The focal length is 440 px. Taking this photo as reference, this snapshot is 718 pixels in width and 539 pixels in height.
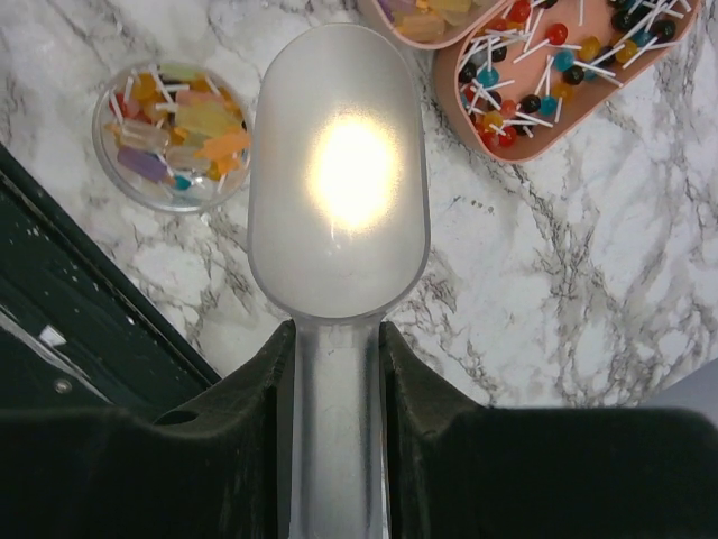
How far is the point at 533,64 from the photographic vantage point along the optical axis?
0.325m

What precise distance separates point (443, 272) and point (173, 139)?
24.2 centimetres

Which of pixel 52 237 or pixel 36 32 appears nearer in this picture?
pixel 36 32

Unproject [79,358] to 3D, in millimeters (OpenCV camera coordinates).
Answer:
(-219, 67, 337)

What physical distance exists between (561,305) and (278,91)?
400 mm

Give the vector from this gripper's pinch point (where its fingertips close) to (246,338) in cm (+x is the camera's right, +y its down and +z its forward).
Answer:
(-9.2, 3.6, 22.0)

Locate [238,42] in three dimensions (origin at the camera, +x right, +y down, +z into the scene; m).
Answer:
(-0.079, -0.146, 0.276)

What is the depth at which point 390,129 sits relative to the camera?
0.450ft

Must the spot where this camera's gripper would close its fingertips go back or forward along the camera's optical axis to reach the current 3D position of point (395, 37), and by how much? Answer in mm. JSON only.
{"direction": "forward", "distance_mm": 114}

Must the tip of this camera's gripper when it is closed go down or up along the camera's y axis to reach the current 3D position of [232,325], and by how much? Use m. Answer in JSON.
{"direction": "down", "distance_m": 0.023}

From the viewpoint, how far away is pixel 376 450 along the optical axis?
126mm

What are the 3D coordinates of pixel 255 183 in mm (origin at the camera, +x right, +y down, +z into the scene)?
(-33, -28, 137)

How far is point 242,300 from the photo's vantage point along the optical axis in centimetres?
35.4

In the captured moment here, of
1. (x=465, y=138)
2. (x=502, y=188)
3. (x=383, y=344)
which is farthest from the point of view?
(x=502, y=188)

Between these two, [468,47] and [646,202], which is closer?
[468,47]

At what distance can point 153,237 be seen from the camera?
0.314m

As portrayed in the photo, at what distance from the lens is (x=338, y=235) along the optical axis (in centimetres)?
12.9

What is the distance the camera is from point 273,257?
130 millimetres

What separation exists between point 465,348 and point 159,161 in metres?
0.320

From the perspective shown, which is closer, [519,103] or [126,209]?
[126,209]

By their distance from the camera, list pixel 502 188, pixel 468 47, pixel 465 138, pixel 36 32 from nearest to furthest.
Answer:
pixel 36 32 → pixel 468 47 → pixel 465 138 → pixel 502 188

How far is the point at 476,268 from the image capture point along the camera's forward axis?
1.322ft

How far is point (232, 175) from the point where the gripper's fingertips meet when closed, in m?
0.188

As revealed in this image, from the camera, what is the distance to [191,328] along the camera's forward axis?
35.2 cm

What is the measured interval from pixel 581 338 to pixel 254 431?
1.610 ft

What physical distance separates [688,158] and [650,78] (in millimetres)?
100

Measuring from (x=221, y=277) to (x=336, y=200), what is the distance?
9.28 inches
